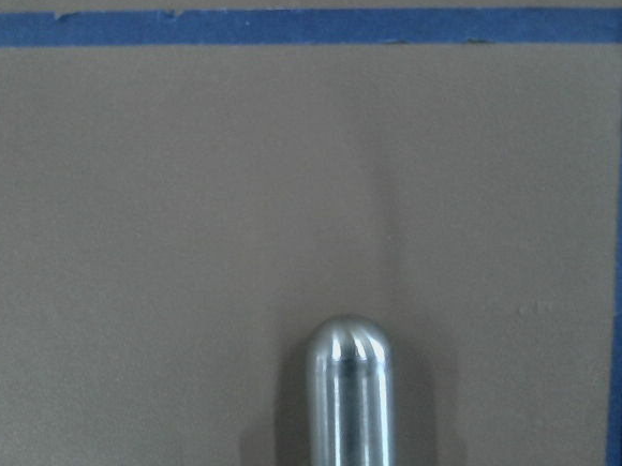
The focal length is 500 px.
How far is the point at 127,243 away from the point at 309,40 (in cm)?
8.1

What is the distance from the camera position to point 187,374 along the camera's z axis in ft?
0.504

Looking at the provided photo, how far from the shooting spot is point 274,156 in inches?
5.80

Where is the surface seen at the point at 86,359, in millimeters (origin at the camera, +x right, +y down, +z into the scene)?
(-69, 39, 154)

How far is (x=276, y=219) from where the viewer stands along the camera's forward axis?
0.488ft

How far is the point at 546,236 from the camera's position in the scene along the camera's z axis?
14.8 cm

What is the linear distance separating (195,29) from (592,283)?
13.9 cm

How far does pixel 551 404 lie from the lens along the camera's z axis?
5.99 inches

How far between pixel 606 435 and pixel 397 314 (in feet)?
0.248

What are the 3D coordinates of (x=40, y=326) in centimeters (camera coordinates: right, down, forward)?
(-8.3, 2.9, 15.3)

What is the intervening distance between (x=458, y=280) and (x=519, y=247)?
0.020 meters

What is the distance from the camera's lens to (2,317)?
0.153 meters

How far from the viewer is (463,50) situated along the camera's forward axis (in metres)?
0.143

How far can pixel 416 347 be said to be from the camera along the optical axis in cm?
15.1

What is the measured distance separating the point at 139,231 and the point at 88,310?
2.9 centimetres

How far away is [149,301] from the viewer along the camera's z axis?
152mm

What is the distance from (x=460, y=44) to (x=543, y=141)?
37mm

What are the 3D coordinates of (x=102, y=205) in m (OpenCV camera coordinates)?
(-0.062, -0.008, 0.150)
